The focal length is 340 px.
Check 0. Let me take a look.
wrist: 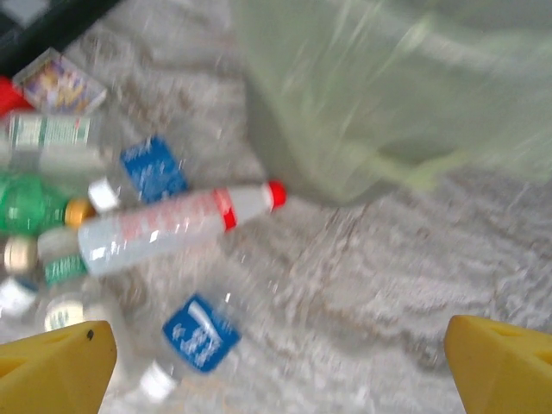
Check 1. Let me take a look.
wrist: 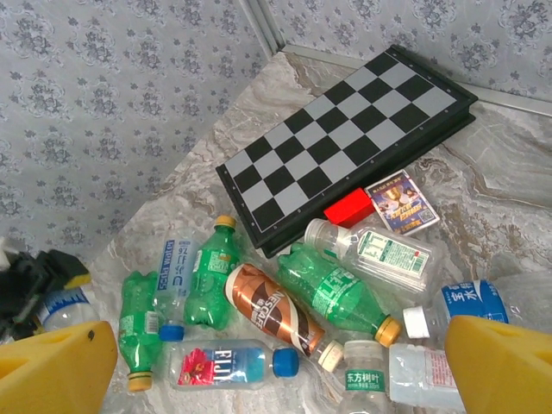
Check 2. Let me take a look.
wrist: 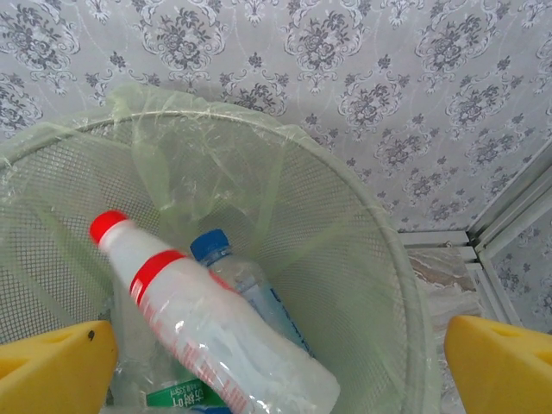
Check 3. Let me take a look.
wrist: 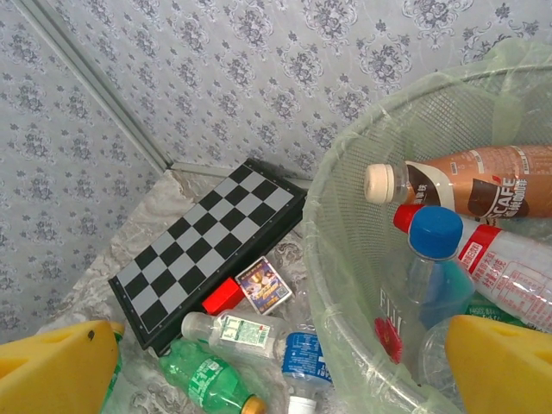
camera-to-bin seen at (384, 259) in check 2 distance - 17.8cm.
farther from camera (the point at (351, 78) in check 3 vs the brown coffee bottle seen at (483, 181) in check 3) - The point at (351, 78) in check 3.
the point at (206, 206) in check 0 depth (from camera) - 33.2cm.
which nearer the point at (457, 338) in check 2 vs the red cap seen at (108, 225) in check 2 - The point at (457, 338) in check 2.
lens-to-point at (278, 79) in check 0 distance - 15.5cm.
